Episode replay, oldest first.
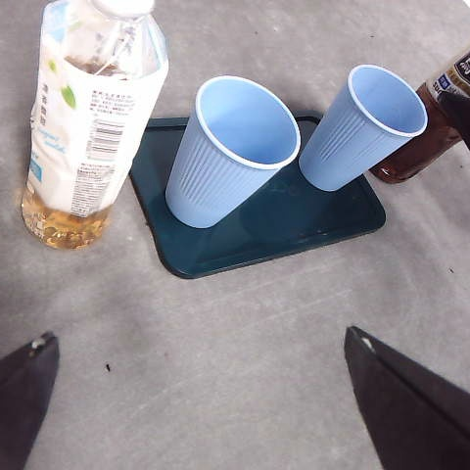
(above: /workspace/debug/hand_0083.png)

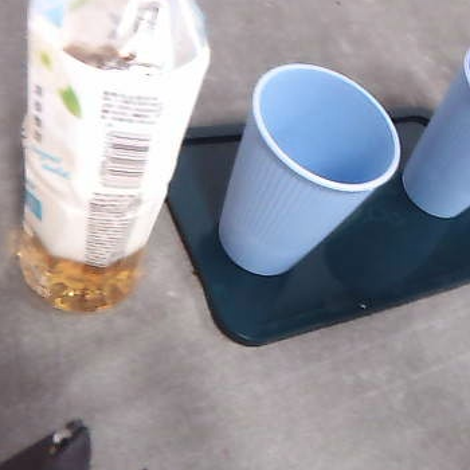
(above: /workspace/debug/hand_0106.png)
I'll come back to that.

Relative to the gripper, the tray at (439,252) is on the right.
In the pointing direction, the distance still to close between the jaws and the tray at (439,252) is 33 cm.
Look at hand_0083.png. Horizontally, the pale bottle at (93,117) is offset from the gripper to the left.
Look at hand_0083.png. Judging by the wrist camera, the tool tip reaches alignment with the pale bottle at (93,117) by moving up.
